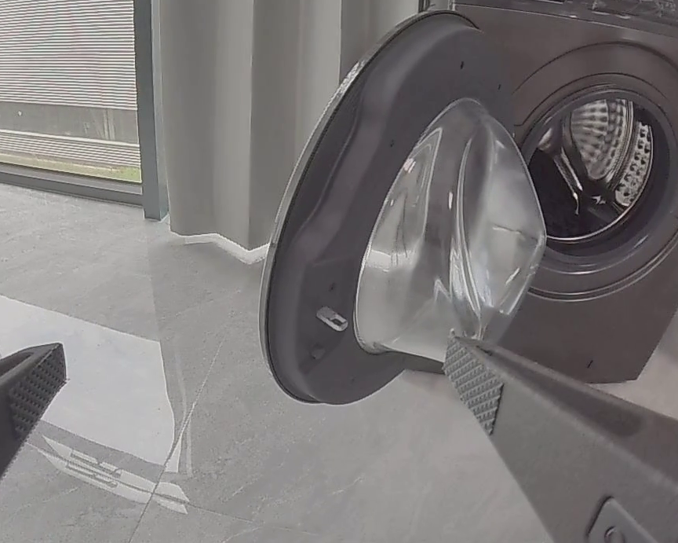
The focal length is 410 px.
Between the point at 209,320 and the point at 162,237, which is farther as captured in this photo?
the point at 162,237

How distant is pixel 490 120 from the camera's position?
430mm

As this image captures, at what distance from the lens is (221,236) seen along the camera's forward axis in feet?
4.051

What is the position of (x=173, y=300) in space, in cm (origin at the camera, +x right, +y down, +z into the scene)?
(-41.0, 8.8, 99.5)

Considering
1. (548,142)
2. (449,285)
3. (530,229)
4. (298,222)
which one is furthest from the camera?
(548,142)

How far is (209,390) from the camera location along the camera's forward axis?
2.625 ft

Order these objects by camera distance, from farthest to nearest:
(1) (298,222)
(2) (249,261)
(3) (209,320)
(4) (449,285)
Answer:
(2) (249,261)
(3) (209,320)
(4) (449,285)
(1) (298,222)

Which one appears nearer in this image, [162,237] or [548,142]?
[548,142]

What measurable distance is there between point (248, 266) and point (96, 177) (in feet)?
2.563

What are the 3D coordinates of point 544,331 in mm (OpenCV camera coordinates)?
(404, 132, 815)

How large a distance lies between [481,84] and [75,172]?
155.8 cm

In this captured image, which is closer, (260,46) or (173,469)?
(173,469)

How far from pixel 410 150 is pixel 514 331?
0.607 metres

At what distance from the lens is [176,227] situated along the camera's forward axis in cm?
117.6

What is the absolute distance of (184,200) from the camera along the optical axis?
113.4 cm

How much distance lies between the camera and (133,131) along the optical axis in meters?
1.264

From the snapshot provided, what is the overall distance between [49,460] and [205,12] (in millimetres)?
1042

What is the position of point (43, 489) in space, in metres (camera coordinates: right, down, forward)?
(-0.444, 0.395, 0.552)

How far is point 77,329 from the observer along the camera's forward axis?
84.5 cm

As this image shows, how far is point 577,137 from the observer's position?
86.1 centimetres

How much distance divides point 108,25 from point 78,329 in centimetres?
98.5

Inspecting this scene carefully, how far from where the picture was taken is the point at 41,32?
104.7 cm

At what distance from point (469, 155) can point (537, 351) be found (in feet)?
2.051
